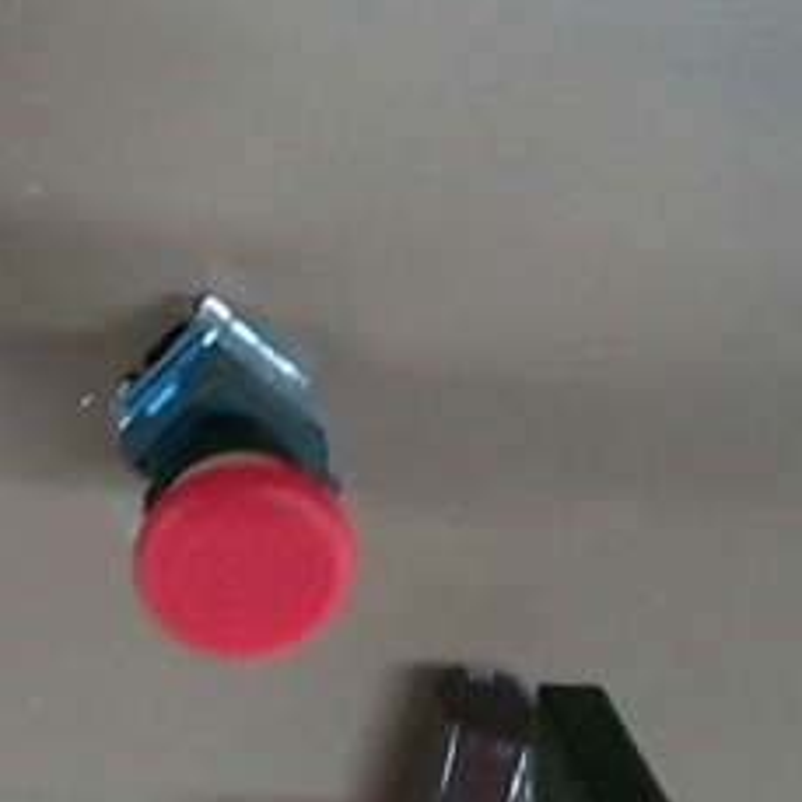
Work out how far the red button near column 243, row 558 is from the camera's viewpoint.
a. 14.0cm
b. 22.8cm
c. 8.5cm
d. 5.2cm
b
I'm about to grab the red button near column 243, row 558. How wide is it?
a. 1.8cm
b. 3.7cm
b
